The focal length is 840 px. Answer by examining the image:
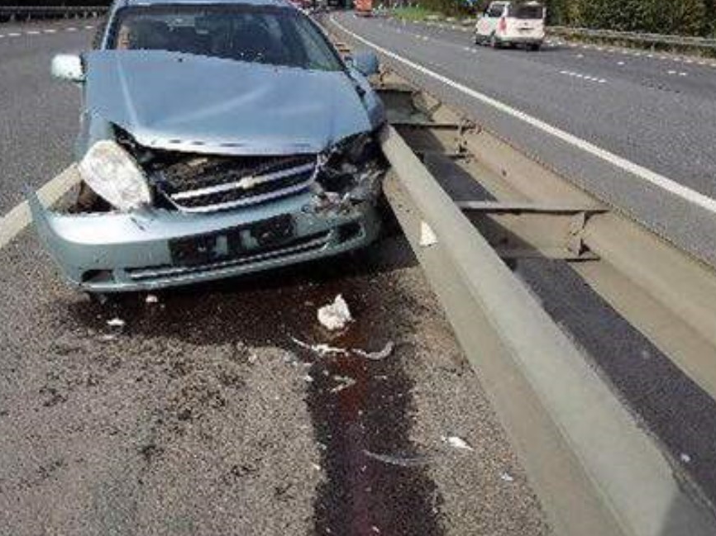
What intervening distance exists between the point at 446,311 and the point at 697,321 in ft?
2.66

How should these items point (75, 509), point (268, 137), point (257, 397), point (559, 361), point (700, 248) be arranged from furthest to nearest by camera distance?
point (700, 248) > point (268, 137) > point (257, 397) > point (75, 509) > point (559, 361)

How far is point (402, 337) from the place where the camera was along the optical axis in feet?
12.3

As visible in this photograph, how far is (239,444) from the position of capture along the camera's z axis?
2830 mm

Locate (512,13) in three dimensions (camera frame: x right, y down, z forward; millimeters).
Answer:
(6252, -10349, 34385)

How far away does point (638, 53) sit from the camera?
34.8 meters

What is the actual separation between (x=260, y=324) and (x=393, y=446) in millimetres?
1156

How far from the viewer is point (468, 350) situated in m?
2.59

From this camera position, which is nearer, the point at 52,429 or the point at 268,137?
the point at 52,429

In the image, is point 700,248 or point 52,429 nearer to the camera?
point 52,429

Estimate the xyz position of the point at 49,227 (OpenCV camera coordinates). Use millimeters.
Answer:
(-1347, -176, 3617)

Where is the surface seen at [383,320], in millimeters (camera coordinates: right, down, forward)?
(115, 240, 3915)

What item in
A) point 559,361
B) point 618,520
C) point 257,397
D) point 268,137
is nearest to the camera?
point 618,520

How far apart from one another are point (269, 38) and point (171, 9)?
2.61ft

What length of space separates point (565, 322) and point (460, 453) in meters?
1.37

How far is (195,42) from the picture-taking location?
568 centimetres

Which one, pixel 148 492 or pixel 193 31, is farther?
pixel 193 31

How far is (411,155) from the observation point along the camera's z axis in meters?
4.20

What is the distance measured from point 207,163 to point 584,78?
16.7 meters

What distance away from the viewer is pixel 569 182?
12.3 ft

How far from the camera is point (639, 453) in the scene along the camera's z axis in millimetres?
1637

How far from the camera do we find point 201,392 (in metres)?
3.18

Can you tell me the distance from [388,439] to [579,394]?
1162 mm
